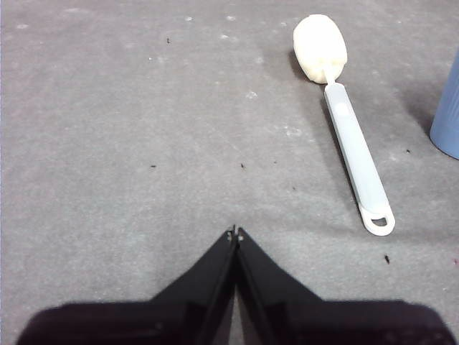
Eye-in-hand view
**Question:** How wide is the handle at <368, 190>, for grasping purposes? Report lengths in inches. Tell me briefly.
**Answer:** A gripper closing on the handle at <368, 190> needs an opening of about 0.8in.

